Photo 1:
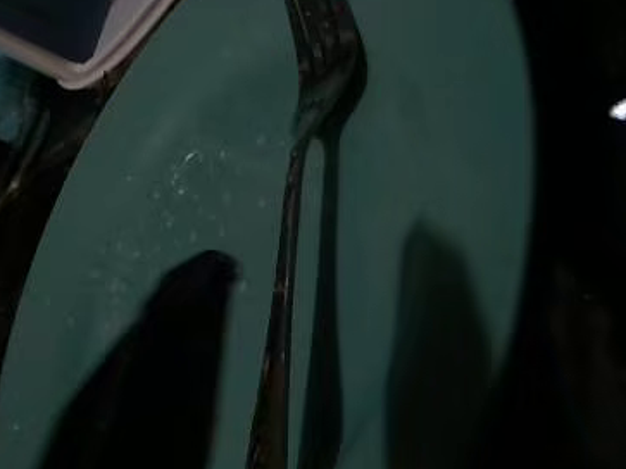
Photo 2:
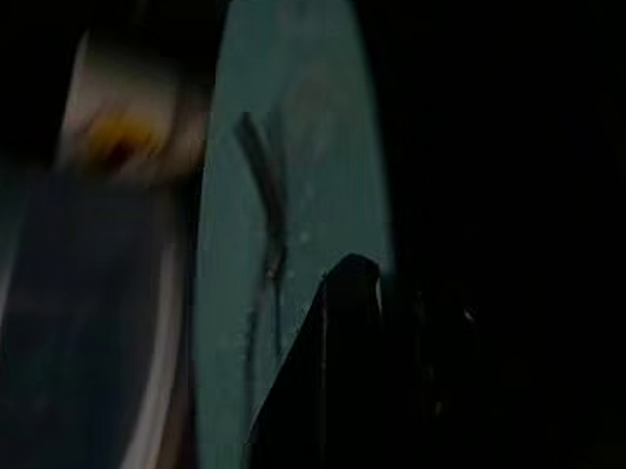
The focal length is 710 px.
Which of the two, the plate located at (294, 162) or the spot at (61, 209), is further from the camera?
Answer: The spot at (61, 209).
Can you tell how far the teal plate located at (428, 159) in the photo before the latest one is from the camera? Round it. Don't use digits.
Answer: Five inches.
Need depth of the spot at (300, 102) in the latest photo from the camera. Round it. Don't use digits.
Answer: Seven inches.
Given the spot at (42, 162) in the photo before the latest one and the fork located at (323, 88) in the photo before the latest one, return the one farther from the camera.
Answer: The spot at (42, 162) in the photo before the latest one.
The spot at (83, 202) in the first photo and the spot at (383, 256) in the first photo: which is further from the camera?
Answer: The spot at (83, 202) in the first photo.
